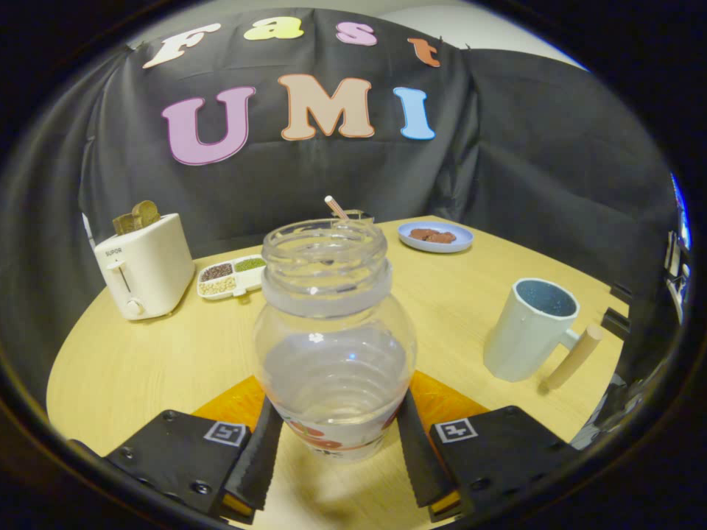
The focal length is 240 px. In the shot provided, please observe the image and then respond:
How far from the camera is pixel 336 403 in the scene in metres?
0.075

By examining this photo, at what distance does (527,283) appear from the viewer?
0.685 ft

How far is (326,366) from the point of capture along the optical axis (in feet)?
0.248

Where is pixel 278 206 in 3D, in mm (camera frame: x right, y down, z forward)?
(-240, -220, 737)

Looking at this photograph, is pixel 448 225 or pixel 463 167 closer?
pixel 448 225

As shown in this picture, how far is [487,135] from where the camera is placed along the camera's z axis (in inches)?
33.36

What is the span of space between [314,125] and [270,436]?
33.55 inches

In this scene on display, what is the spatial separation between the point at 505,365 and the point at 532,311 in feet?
0.259

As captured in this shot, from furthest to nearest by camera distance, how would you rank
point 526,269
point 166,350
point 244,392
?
point 526,269
point 166,350
point 244,392

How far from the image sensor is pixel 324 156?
72.3 cm

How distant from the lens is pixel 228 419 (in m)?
0.071

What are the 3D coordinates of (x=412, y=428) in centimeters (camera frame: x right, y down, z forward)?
(2.5, 7.7, 7.5)

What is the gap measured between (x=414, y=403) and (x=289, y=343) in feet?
0.224

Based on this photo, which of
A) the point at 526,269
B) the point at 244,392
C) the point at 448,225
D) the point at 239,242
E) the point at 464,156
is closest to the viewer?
the point at 244,392

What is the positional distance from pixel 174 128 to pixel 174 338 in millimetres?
715

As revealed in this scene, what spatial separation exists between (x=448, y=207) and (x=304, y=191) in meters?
0.637

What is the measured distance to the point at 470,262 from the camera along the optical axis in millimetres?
476

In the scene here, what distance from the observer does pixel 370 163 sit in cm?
79.5

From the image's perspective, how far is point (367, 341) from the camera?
0.080 meters

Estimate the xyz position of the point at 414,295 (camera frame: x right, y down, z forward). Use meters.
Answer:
(0.095, 0.054, 0.367)

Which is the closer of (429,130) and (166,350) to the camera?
(166,350)

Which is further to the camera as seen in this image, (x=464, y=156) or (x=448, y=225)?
(x=464, y=156)

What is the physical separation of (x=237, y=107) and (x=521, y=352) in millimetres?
913
